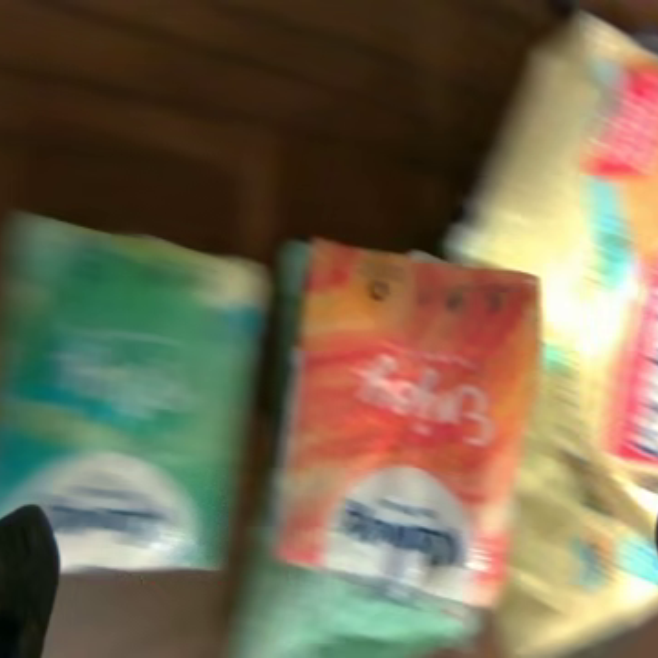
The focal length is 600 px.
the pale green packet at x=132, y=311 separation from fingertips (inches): 3
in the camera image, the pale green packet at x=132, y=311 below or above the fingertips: above
